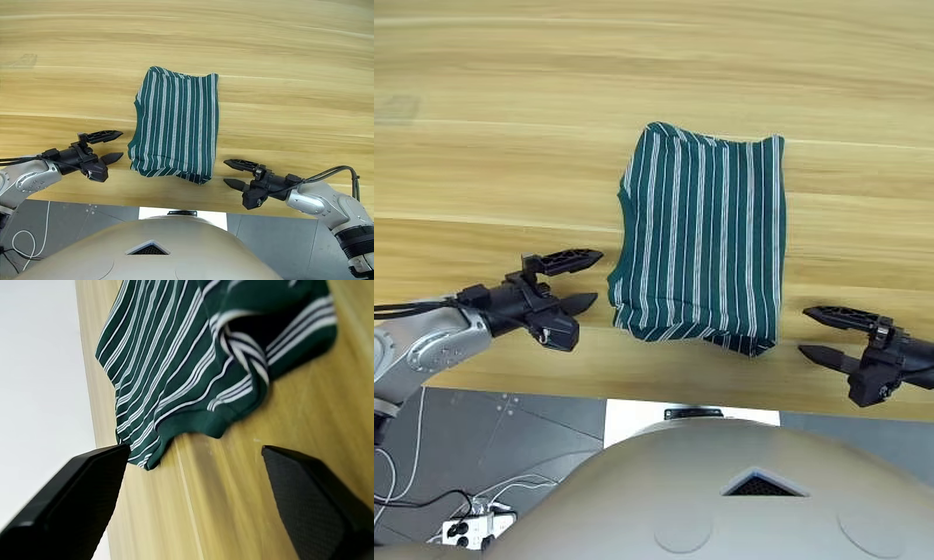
The depth of the spot at pixel x=214, y=319 is 108 mm.
From the viewpoint of this photo, the folded T-shirt @ x=193, y=367 is 136 mm away.
Of the spot at pixel x=247, y=550 and the spot at pixel x=162, y=371, nearest the camera position is the spot at pixel x=247, y=550.
Measured from the camera, the spot at pixel x=219, y=415 is 119 mm away.
The real-world distance between the spot at pixel x=240, y=538 and the folded T-shirt @ x=193, y=367 is approximately 126 mm.
Depth-wise, of the spot at pixel x=231, y=450 and the spot at pixel x=289, y=343, the nearer is the spot at pixel x=289, y=343.
From the viewpoint of this photo, the spot at pixel x=240, y=538 is 117 mm away.
